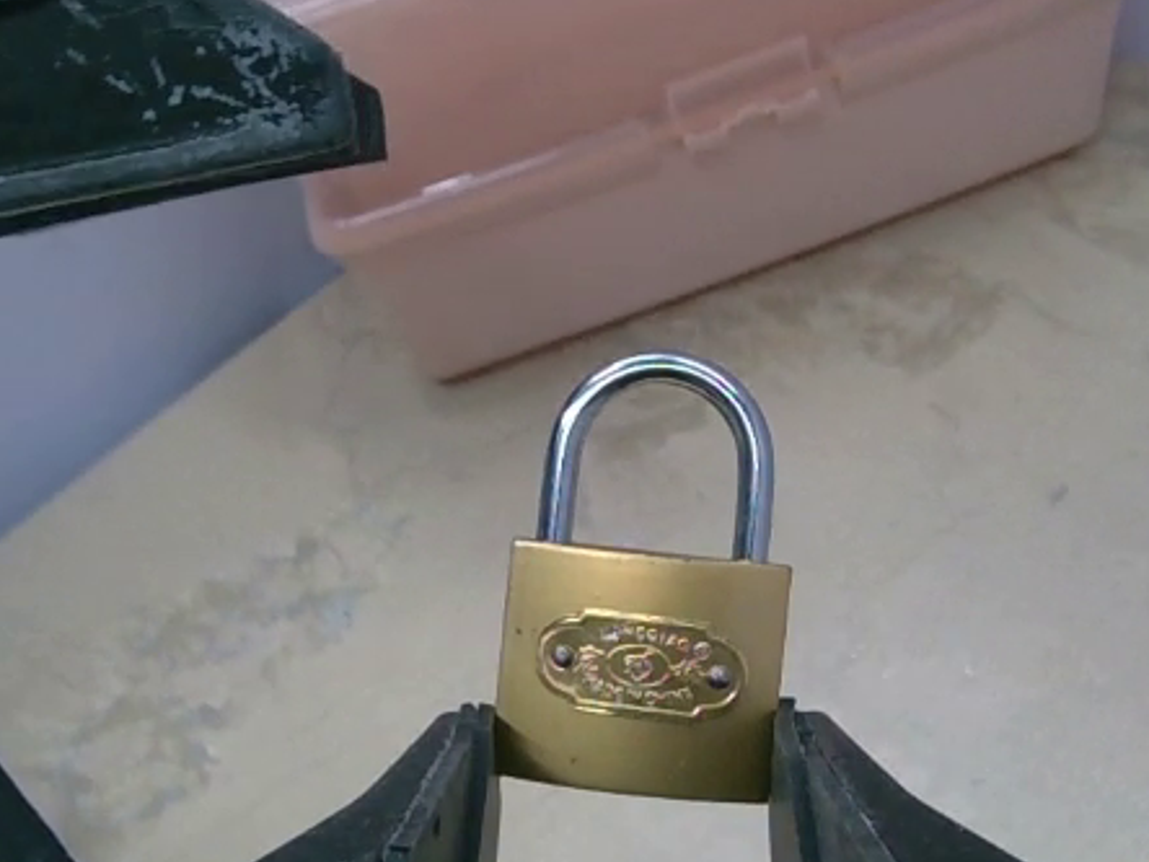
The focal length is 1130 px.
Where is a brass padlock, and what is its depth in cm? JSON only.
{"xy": [645, 632], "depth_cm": 14.4}
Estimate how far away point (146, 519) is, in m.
0.61
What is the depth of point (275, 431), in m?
0.63
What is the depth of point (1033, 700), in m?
0.41
